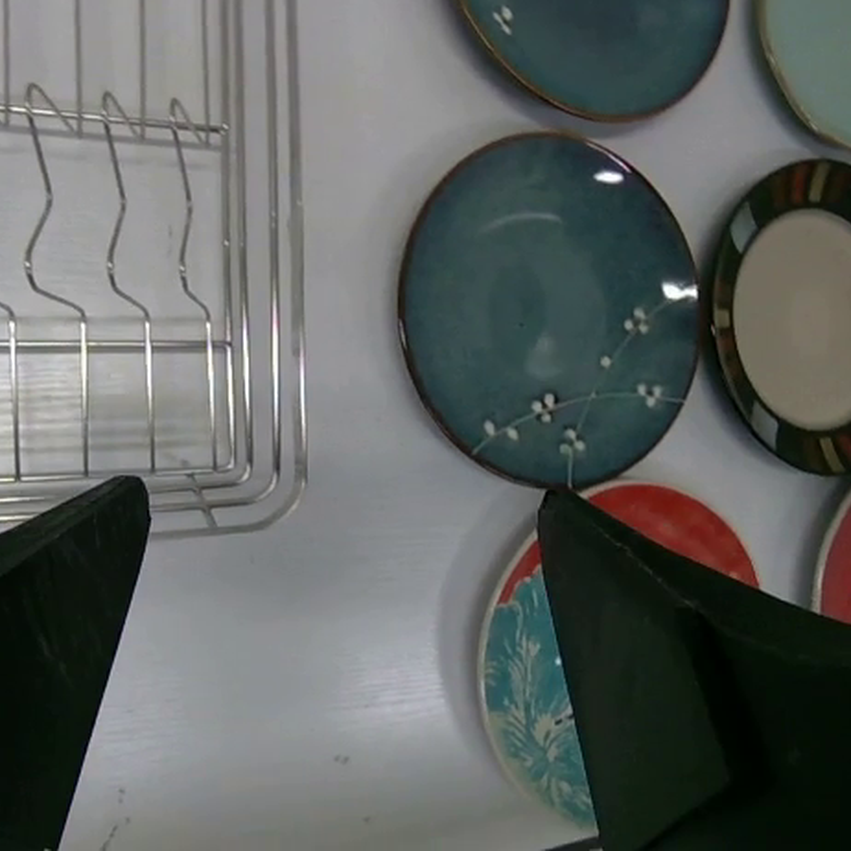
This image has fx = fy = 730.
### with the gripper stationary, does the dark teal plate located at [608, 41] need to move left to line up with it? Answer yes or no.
yes

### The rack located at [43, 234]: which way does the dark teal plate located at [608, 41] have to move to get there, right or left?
left

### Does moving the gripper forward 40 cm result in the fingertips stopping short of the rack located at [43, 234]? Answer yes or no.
no

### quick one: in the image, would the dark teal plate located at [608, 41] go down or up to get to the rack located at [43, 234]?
down

